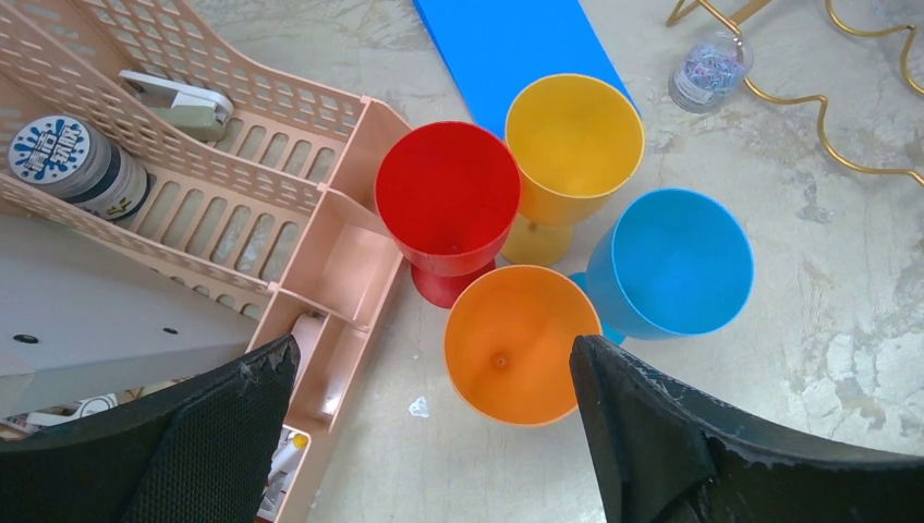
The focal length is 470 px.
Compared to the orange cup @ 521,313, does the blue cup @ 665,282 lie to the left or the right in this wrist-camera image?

right

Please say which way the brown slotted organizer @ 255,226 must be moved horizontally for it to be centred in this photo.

right

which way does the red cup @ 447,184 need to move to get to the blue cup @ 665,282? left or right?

right

